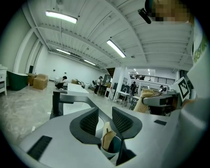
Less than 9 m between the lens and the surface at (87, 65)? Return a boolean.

True

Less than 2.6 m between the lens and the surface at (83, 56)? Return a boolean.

False

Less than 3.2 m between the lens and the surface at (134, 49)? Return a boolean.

True

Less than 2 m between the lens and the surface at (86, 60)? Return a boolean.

False

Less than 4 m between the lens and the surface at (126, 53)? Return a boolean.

True

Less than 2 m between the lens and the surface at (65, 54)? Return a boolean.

False

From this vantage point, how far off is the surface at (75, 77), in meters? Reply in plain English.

Roughly 4.47 m.

